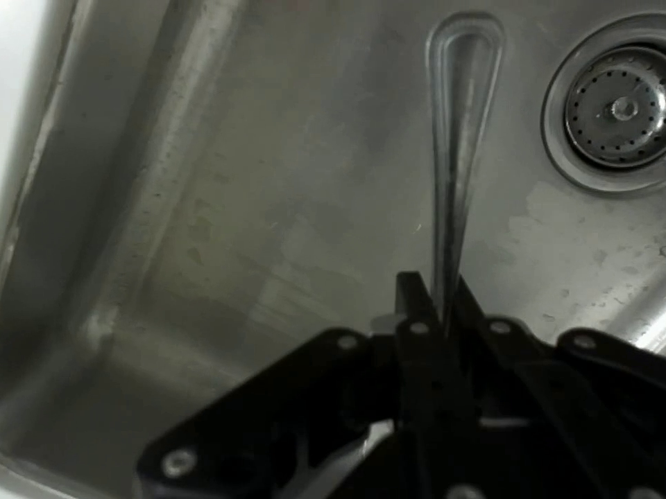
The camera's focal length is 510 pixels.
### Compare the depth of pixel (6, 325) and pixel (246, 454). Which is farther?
pixel (6, 325)

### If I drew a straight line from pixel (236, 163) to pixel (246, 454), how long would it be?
29.2cm

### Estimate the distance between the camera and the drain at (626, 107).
33.7cm

